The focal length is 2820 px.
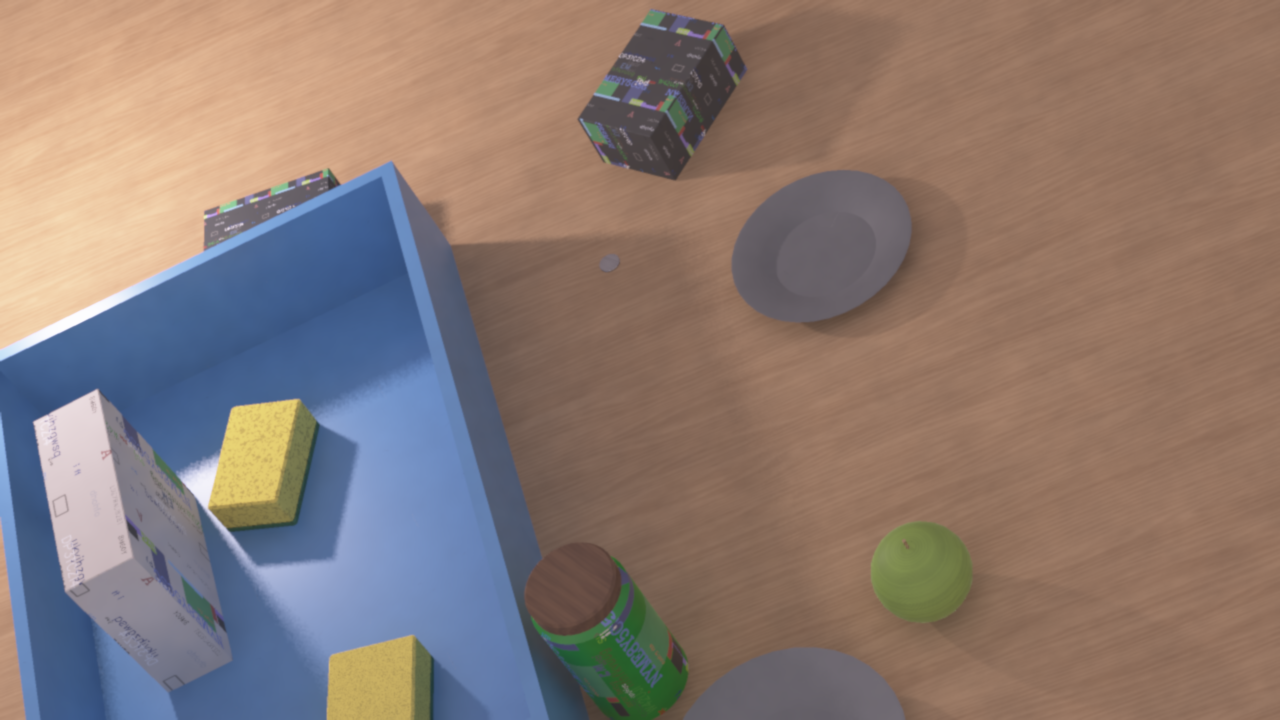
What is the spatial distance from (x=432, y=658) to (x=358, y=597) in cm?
10.4

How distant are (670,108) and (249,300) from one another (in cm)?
40.3

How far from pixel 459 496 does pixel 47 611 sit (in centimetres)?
34.6

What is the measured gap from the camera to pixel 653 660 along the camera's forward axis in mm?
2060

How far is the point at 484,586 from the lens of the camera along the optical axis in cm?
223.4

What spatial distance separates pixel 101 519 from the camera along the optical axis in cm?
220.1

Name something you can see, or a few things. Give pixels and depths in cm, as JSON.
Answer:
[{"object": "box", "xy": [131, 542], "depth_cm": 217.9}]

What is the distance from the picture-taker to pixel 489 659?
2190 millimetres

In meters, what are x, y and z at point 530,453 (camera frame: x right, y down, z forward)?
(-0.089, 0.076, 2.300)

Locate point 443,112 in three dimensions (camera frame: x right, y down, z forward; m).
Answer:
(-0.180, -0.226, 2.575)

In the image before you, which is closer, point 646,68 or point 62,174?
point 646,68

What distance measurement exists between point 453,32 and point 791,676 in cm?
83.4

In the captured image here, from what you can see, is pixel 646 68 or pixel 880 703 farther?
pixel 646 68

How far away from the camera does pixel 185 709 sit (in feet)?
7.47

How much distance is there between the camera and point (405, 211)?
7.685 feet

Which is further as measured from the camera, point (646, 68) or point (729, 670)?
point (646, 68)

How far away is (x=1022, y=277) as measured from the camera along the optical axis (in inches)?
87.24

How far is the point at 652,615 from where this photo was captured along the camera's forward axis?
2058mm
